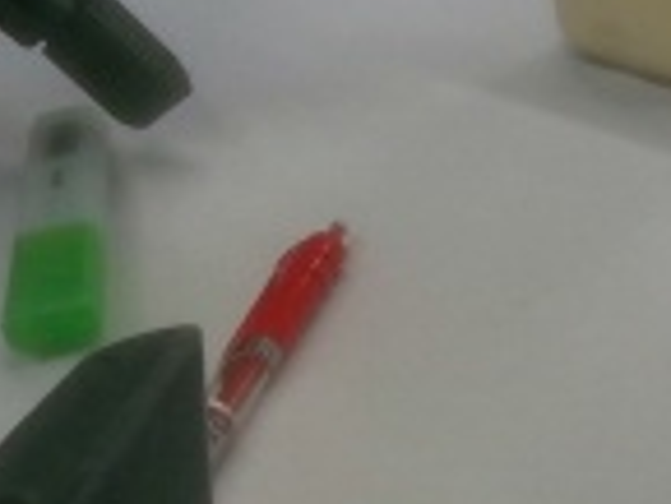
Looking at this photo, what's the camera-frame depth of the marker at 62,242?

10.9in.

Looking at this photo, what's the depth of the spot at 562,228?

10.8in.

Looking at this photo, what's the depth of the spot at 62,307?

10.1in.

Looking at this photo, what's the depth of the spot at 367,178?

12.2in.

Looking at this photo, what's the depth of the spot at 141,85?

12.5in.

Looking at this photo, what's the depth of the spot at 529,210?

11.2in.

